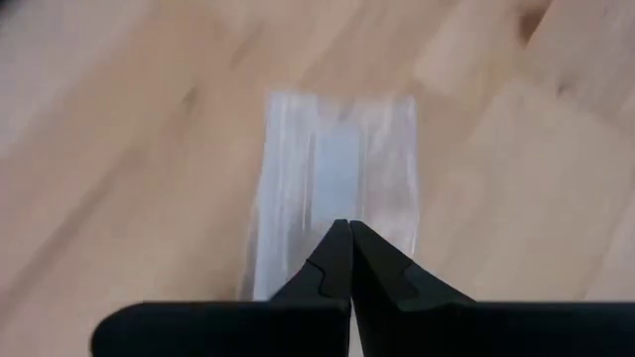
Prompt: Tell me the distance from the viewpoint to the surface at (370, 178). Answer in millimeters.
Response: 158 mm from the camera.

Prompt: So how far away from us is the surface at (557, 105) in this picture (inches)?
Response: It's roughly 7.0 in from the lens.

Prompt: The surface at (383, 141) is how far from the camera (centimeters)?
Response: The surface at (383, 141) sits about 16.2 cm away.

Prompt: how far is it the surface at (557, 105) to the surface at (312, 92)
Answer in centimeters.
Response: Around 13.7 cm.

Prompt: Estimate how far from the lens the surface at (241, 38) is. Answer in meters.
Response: Roughly 0.166 m from the viewpoint.

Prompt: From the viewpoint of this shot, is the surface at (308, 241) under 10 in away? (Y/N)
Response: Y.

